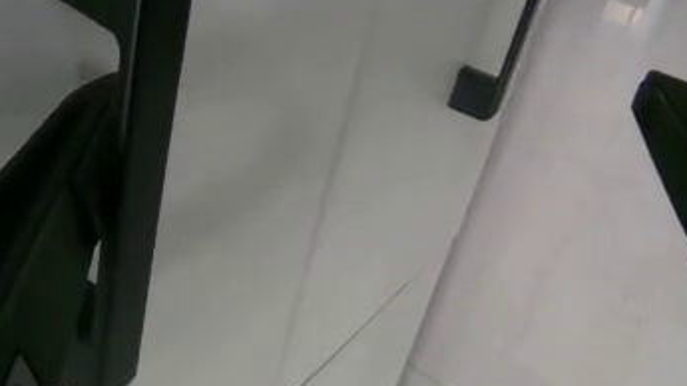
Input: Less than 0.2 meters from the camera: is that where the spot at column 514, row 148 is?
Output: No
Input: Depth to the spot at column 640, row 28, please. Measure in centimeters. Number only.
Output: 43.0
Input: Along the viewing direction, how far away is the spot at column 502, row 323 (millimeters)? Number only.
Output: 565
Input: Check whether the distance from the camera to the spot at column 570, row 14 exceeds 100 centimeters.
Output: No
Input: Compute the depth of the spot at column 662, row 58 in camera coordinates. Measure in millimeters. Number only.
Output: 430
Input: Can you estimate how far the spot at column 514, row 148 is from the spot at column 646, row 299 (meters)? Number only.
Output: 0.150
